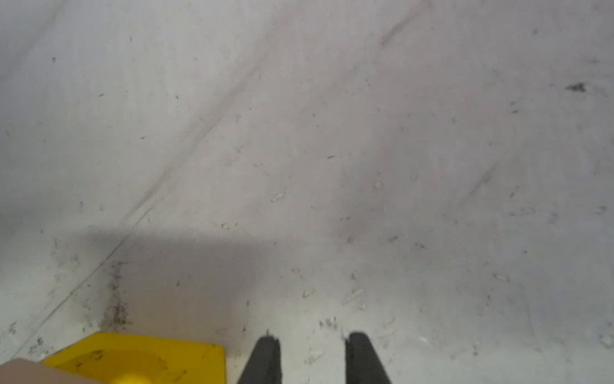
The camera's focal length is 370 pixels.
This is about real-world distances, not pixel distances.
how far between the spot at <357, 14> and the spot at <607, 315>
0.112 m
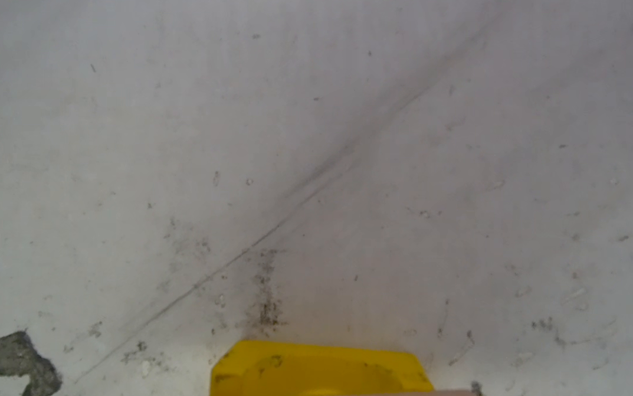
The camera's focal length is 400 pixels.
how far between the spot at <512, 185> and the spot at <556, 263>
0.027 m
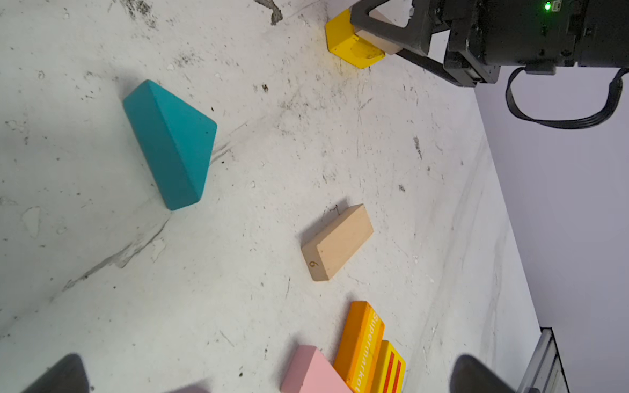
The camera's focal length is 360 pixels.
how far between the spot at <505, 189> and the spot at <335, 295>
0.616 m
